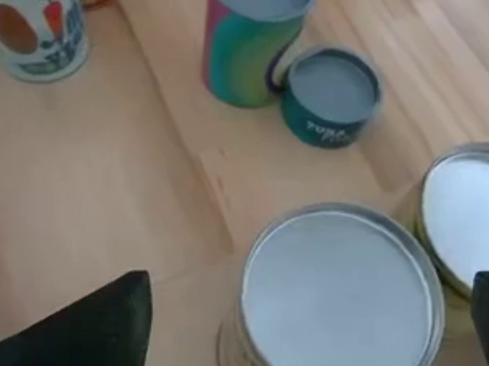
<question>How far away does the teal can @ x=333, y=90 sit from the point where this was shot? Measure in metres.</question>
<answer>0.35</answer>
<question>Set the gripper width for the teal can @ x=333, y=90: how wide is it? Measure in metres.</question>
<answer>0.07</answer>
